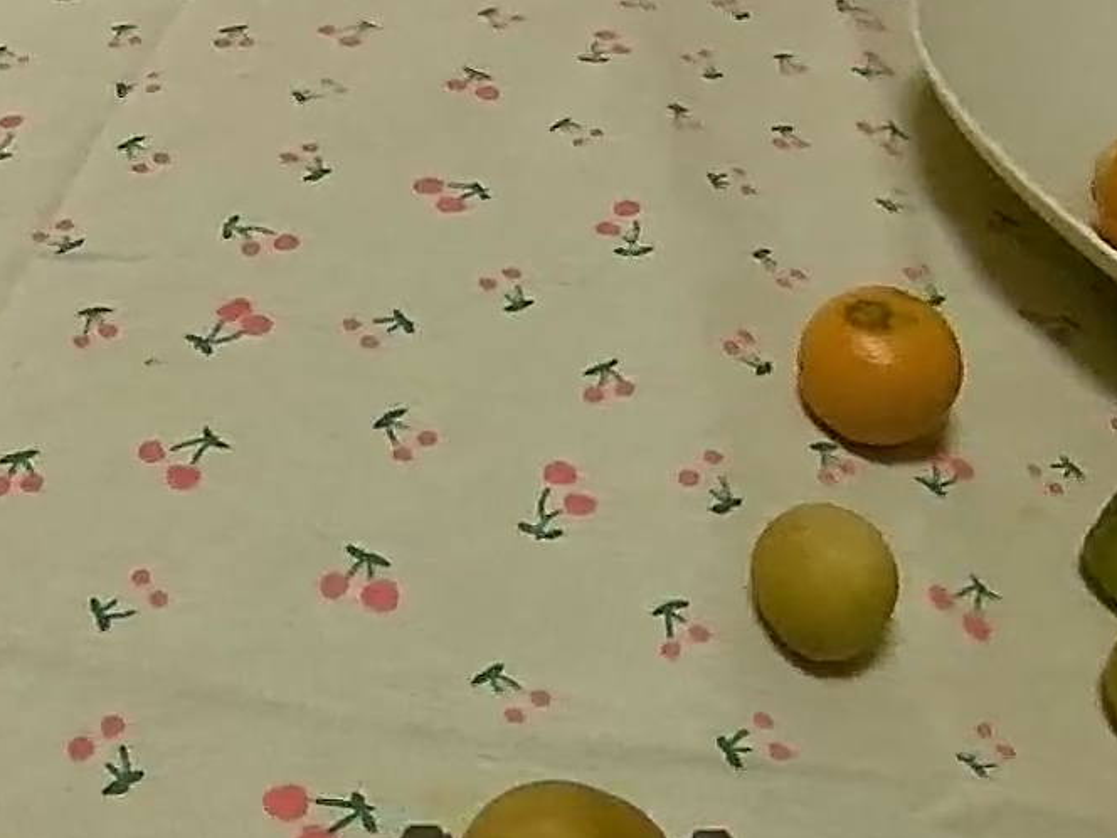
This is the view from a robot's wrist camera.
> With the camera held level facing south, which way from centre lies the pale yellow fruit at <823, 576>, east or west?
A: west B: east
A
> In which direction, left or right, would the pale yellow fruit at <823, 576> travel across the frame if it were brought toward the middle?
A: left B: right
A
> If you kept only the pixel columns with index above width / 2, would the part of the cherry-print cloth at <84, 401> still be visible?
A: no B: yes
A
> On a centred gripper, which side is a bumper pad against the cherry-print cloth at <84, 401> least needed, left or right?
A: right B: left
A
